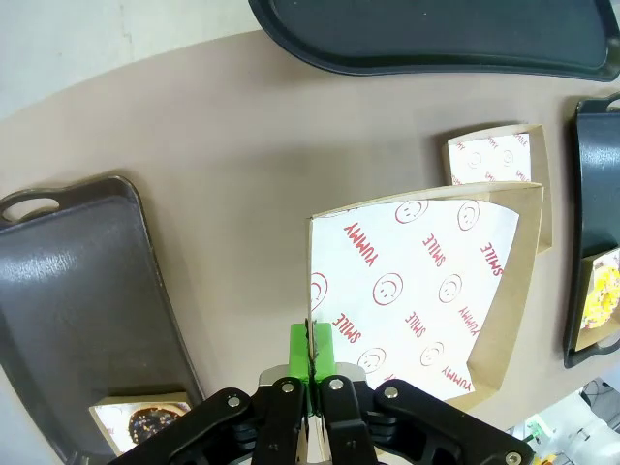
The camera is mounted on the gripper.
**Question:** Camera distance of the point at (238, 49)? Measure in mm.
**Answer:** 288 mm

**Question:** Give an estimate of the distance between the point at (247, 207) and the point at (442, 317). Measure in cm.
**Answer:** 21.1 cm

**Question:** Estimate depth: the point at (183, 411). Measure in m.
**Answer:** 0.334 m

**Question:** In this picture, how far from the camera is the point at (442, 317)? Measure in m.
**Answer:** 0.167 m

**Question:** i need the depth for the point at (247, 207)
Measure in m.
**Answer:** 0.322 m

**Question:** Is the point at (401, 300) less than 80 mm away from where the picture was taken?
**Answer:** No

